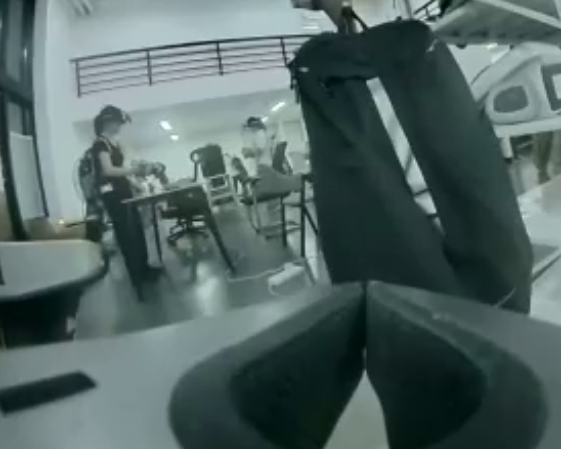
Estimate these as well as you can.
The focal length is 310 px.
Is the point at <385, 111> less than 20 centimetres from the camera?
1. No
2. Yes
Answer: 1
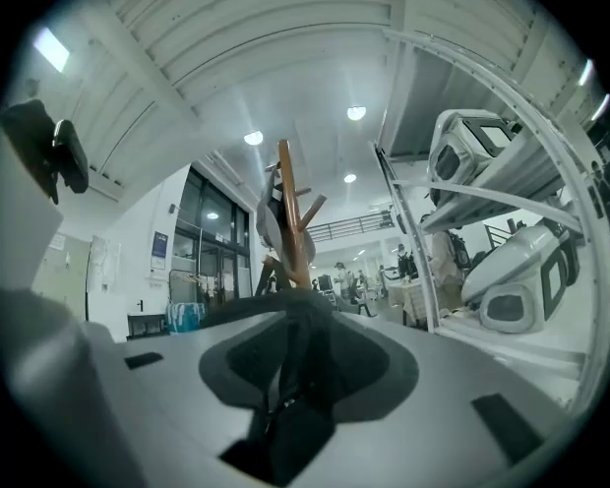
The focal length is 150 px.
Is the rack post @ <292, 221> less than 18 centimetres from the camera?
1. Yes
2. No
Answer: 2
